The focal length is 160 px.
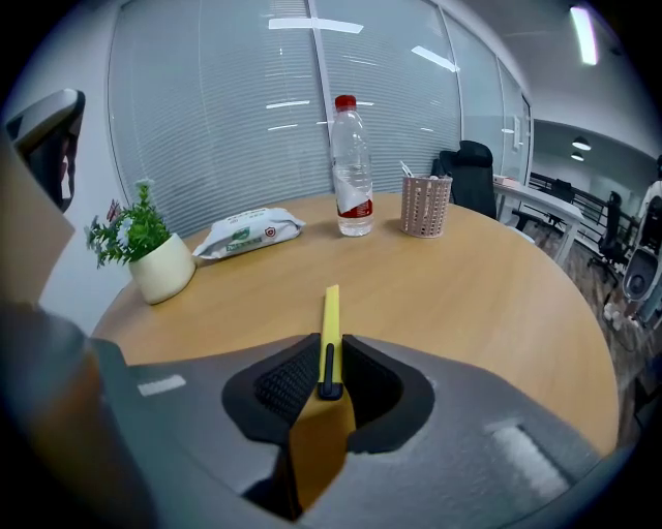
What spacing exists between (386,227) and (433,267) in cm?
13.7

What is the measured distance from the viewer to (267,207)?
64.0cm

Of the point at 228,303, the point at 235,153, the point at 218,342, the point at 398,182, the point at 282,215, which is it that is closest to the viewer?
the point at 218,342

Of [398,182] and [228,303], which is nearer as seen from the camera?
[228,303]

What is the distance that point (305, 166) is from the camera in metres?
0.659

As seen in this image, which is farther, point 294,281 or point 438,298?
point 294,281

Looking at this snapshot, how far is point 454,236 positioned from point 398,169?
0.771 meters

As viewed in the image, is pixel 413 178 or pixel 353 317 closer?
pixel 353 317

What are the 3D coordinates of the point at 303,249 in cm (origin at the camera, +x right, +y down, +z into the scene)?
(-4.6, -1.8, 25.3)

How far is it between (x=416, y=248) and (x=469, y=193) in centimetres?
107.7

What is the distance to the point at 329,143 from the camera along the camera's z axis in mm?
633

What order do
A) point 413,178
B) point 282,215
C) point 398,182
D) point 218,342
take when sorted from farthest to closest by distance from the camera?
point 398,182
point 282,215
point 413,178
point 218,342

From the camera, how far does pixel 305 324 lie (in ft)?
0.431

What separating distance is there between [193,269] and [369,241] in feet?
1.039

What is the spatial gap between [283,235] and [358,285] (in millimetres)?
177

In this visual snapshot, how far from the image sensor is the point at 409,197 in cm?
22.2

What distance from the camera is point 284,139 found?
0.571m

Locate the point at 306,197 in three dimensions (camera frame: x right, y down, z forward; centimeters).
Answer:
(-11.6, -29.1, 69.1)

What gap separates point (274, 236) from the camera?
269mm

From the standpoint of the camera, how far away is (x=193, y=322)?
0.452 feet

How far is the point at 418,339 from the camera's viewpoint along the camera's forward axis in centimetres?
10.4

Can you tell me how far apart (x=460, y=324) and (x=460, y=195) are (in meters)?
1.115

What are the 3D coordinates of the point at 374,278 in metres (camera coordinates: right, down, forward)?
(0.049, 0.021, 0.172)
